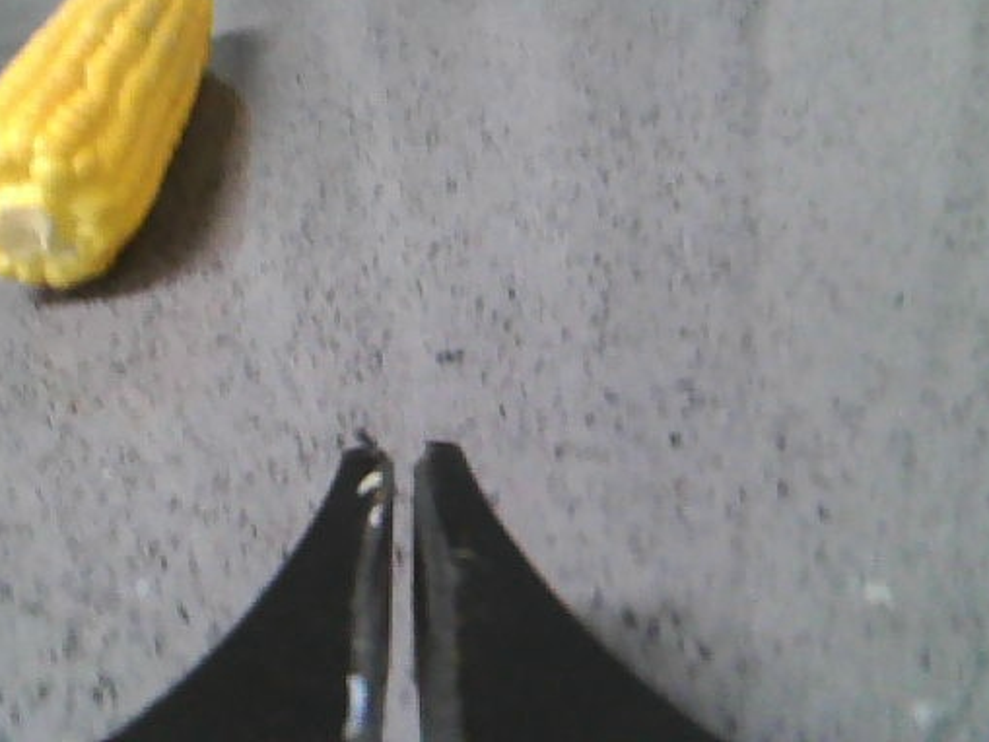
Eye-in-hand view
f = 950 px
how far do I still have to push forward to be even with the yellow corn at [59, 158]
Options: 0.018m | 0.118m | 0.063m | 0.033m
=> 0.118m
left or right of the gripper, the yellow corn at [59, 158]?
Options: right | left
=> left
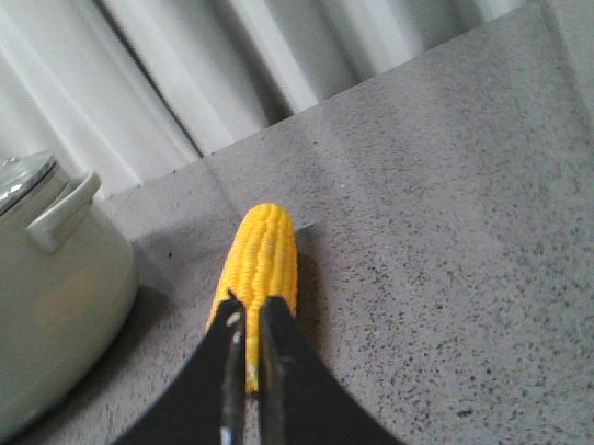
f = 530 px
how far do I still have to push forward to be even with the pot at [15, 277]
Options: 0.211m | 0.389m
=> 0.211m
left or right of the gripper, the pot at [15, 277]?
Options: right | left
=> left
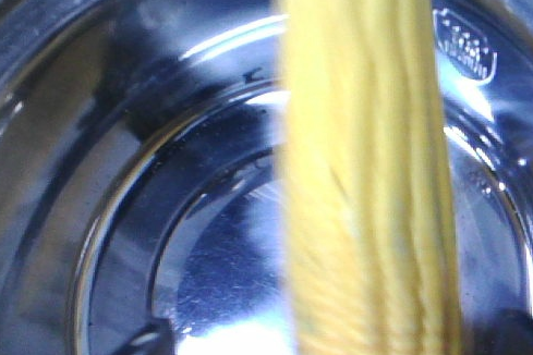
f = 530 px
how far do I still have to push forward to be even with the yellow corn at [363, 157]
Report lengths in meters.
=> 0.009m
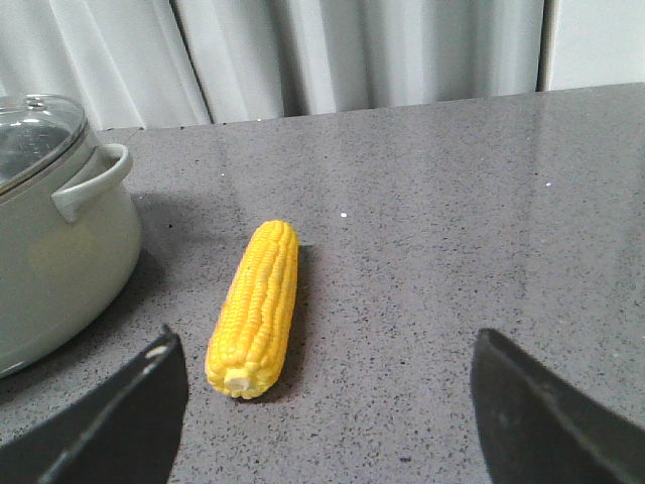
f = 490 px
how far do I still have to push forward to be even with the yellow corn at [247, 347]
Options: 0.335m | 0.156m | 0.719m
=> 0.156m
